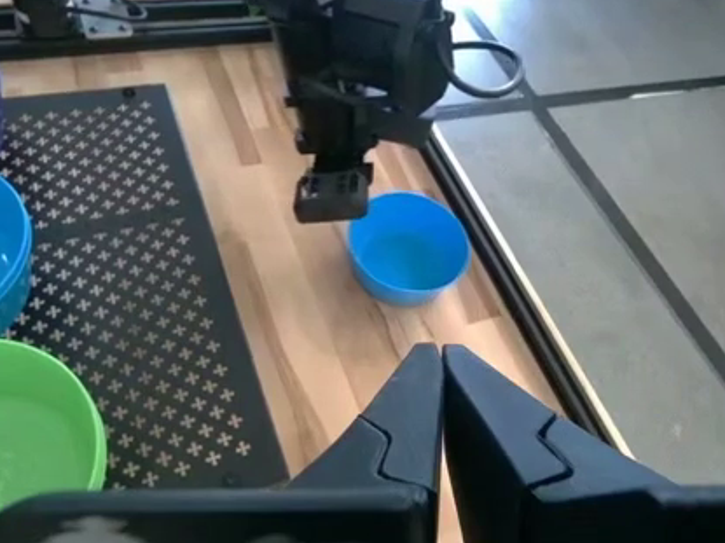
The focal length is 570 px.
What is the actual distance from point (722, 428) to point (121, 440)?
1.680 m

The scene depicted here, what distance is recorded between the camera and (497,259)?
1.964ft

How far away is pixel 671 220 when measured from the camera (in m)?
1.943

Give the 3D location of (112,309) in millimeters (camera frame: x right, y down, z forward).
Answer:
(-147, 23, 347)

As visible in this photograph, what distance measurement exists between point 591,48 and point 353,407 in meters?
2.505

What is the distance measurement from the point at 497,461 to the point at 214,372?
11.29 inches

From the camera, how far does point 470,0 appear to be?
2.528 metres

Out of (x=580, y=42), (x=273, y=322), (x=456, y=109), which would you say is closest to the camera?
(x=273, y=322)

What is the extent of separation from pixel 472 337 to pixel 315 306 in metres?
0.156

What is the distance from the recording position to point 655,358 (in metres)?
1.598

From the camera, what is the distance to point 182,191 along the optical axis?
402 millimetres

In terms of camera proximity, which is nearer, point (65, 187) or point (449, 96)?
point (65, 187)

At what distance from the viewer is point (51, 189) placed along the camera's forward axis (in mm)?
387

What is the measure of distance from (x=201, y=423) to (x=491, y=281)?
36.4cm

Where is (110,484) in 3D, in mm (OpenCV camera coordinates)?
(-127, 108, 295)

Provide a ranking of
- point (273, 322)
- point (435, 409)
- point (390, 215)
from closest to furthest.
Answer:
point (435, 409)
point (273, 322)
point (390, 215)

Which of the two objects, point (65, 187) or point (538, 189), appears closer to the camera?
point (65, 187)

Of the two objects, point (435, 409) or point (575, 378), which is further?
point (575, 378)

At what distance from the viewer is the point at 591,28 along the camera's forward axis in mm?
2581

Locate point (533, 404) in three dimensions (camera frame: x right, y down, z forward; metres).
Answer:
(0.024, 0.019, 0.078)

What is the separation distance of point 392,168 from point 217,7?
31.7 cm

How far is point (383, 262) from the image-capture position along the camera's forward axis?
1.921 ft

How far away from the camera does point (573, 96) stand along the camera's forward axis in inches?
89.11
